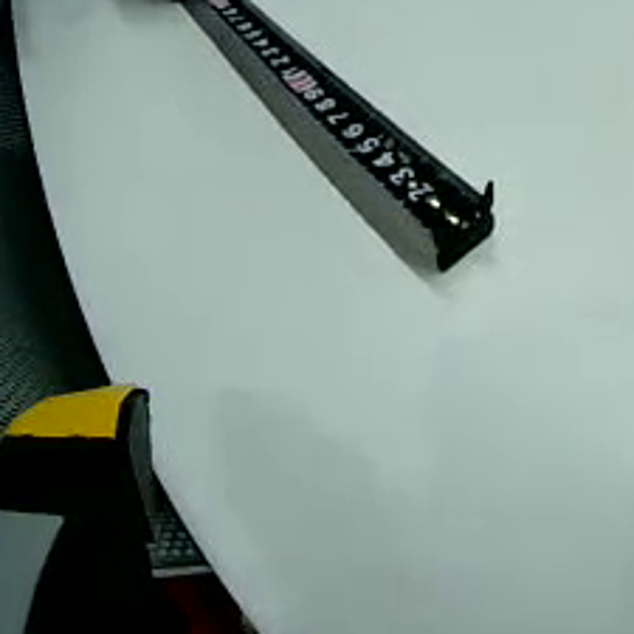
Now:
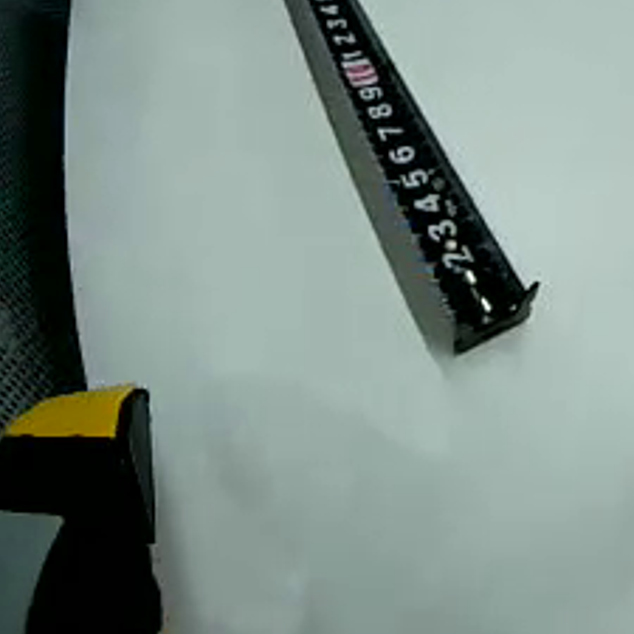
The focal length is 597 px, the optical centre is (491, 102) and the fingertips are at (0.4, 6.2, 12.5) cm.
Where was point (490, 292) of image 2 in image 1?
[455, 209]
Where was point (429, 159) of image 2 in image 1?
[377, 127]
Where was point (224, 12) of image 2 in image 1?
[162, 65]
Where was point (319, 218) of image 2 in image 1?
[292, 203]
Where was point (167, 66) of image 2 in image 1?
[125, 115]
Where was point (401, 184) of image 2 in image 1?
[358, 151]
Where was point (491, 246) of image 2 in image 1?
[446, 174]
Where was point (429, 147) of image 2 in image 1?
[375, 119]
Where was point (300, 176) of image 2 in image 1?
[266, 176]
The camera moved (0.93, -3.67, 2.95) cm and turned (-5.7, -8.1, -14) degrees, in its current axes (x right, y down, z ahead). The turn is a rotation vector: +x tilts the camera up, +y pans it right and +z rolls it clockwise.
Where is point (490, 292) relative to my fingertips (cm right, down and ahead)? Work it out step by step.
In image 1: (455, 209)
Lens distortion: small
Without the rotation = (455, 209) rotated by (5.7, 8.1, 14) degrees = (521, 147)
Parallax in y = 147 - 292 = -145 px
Pixels from centre = 147 - 102 = 45 px
Depth = (focal length * move down - pixels from centre * move ahead) / parallax = (597 * (-3.67) - 45 * 2.95) / (-145) = (-2190.99 - 132.75) / (-145) = -2323.74 / (-145) = 16.0 cm
Right of the camera: about 0.0 cm
Down from the camera: about 5.3 cm
Offset = (right, down, depth) - fingertips = (0.0, 5.3, 16.0) - (0.4, 6.2, 12.5) = (-0.4, -0.9, 3.5) cm
Would the fingertips close on that exact spot? no
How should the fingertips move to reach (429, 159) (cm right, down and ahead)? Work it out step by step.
In image 1: (377, 127)
Lens distortion: small
Without the rotation = (377, 127) rotated by (5.7, 8.1, 14) degrees = (466, 50)
Parallax in y = 50 - 159 = -109 px
Pixels from centre = 50 - 102 = -52 px
Depth = (focal length * move down - pixels from centre * move ahead) / parallax = (597 * (-3.67) - (-52) * 2.95) / (-109) = (-2190.99 - (-153.4)) / (-109) = -2037.59 / (-109) = 18.7 cm
Right of the camera = (x - centre x) * depth / focal length = (429 - 491) * 18.7 / 597 = -1.9 cm
Down from the camera = (y - centre y) * depth / focal length = (159 - 102) * 18.7 / 597 = 1.8 cm
Offset = (right, down, depth) - fingertips = (-1.9, 1.8, 18.7) - (0.4, 6.2, 12.5) = (-2.3, -4.4, 6.2) cm
Would the fingertips close on that exact spot? no
